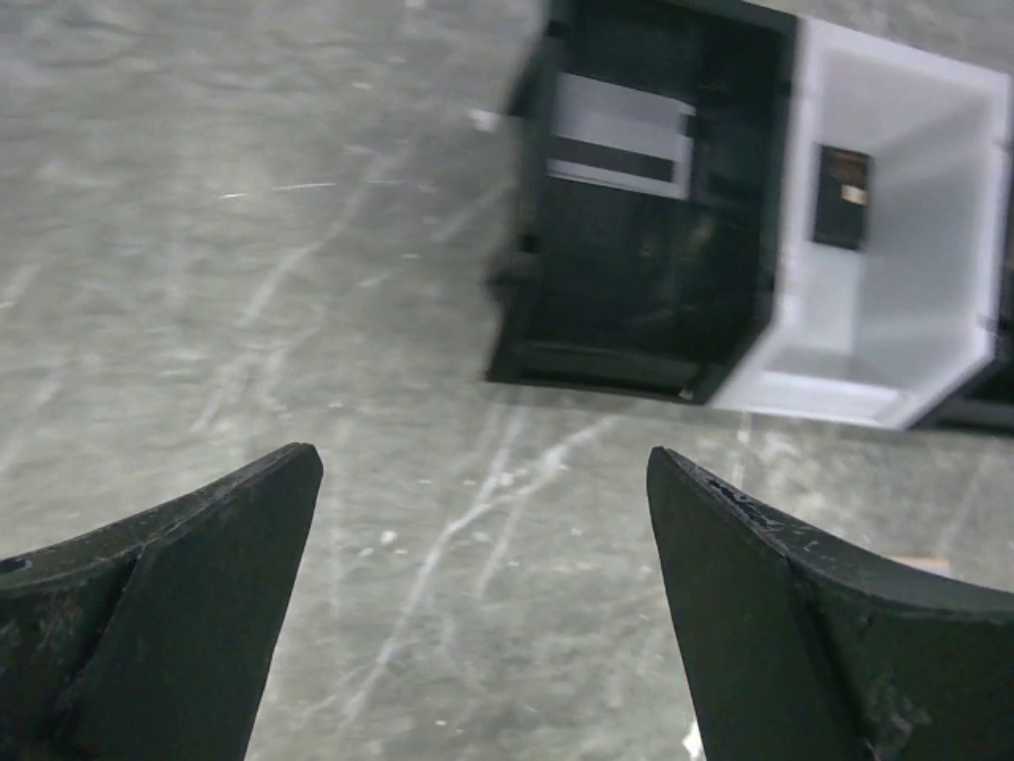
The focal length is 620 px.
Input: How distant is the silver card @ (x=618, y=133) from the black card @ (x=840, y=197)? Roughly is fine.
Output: 14 centimeters.
